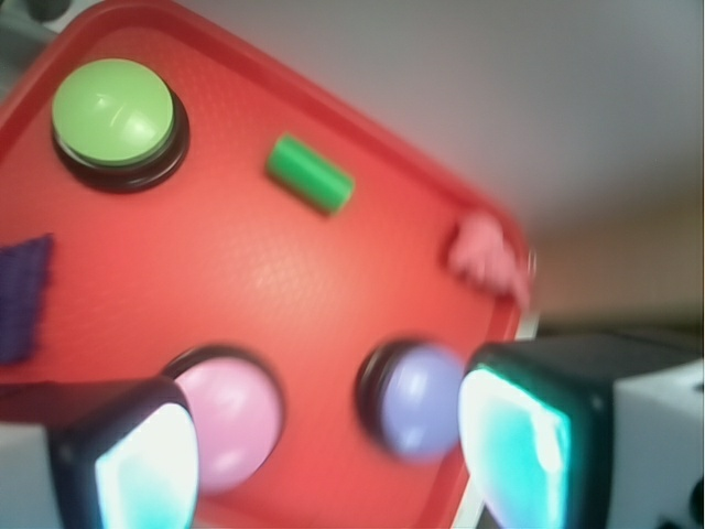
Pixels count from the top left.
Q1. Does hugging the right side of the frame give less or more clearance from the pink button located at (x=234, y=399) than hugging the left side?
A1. more

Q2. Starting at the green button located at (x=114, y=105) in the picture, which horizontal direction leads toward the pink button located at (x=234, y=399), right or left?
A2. right

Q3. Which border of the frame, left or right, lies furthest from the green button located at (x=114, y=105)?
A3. right

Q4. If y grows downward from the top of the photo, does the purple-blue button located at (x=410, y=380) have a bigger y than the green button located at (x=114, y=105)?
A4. yes

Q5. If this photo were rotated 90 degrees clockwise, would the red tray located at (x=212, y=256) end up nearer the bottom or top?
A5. top

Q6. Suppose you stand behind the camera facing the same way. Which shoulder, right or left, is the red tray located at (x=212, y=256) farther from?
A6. right

